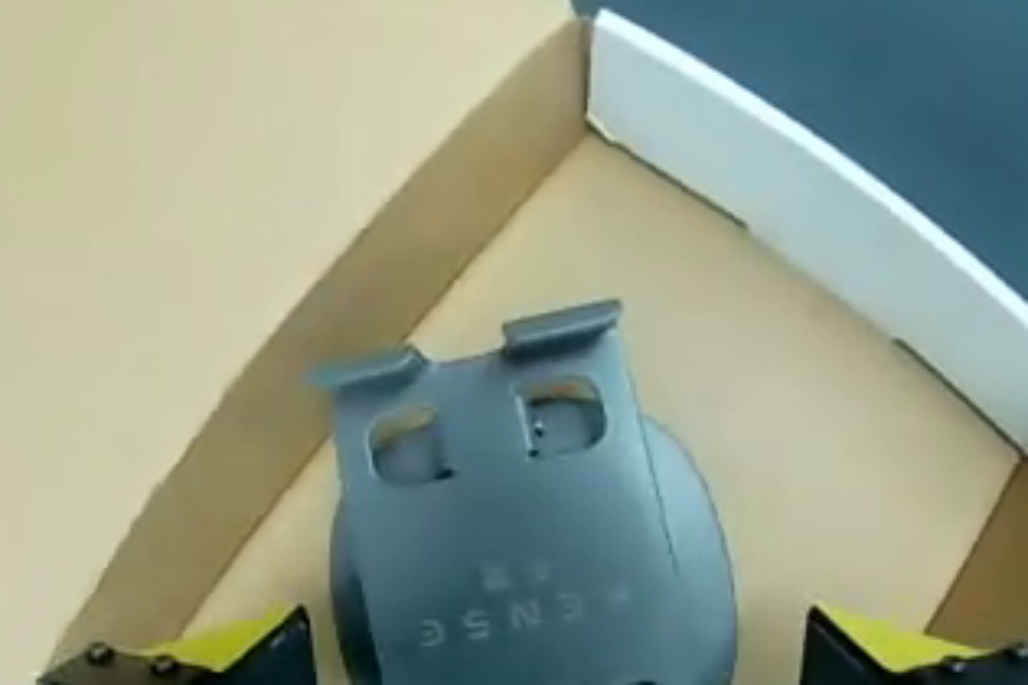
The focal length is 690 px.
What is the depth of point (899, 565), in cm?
14.0
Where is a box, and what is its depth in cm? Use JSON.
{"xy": [275, 73], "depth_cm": 11.6}
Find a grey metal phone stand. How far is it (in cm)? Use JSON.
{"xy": [530, 552], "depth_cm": 12.4}
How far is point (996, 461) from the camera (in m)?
0.144
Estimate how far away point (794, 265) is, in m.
0.154
